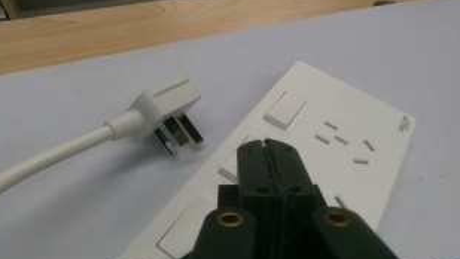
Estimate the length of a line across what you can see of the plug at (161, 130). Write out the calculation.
Actual size ~ 3.7 cm
Edges: (144, 92), (172, 154)
Apparent size = sqrt((172 - 144)**2 + (154 - 92)**2) = 68 px
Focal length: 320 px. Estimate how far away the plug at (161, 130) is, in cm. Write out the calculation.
Distance = focal length * actual size / apparent size = 320 * 3.7 / 68 = 17.4 cm
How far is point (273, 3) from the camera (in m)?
0.347
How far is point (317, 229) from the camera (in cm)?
6.9
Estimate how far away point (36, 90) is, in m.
0.206
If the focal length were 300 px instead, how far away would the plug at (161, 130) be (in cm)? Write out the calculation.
Distance = focal length * actual size / apparent size = 300 * 3.7 / 68 = 16.3 cm
